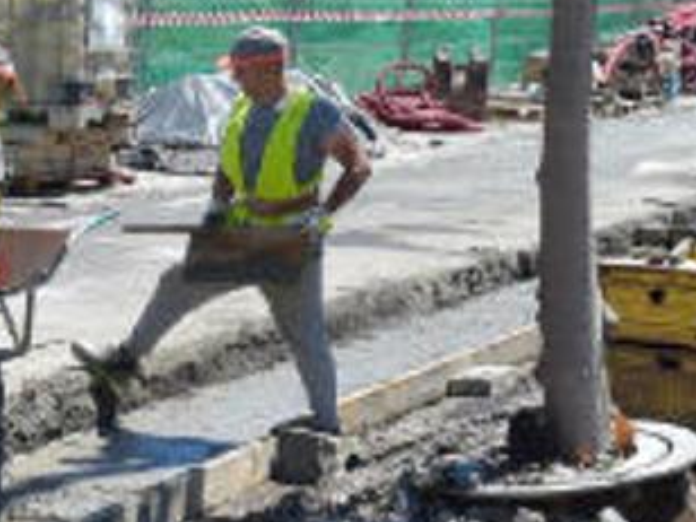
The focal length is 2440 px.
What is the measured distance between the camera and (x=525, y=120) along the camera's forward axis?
1096 inches

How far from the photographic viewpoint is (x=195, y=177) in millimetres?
18957

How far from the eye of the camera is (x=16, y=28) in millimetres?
16894

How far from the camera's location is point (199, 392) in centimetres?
1066

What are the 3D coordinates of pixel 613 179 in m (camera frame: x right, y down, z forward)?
(2.29, -0.71, 21.46)

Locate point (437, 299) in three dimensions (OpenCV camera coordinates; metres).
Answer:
(0.50, 0.22, 13.90)

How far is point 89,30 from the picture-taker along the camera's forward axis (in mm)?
17151

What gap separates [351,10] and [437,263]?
13.5 metres

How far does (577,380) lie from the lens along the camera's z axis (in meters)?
7.75

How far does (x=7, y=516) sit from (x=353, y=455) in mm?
1877

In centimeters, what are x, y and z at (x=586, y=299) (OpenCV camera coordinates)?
(75, 12, 779)

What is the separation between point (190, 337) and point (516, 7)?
2439 cm

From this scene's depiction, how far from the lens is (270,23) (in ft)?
79.2

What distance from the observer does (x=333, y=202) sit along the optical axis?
885 cm

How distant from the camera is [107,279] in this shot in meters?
12.7

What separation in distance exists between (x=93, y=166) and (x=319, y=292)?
8.93 metres

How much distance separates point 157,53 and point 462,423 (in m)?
12.8

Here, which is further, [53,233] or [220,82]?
[220,82]

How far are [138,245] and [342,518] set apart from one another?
6693mm
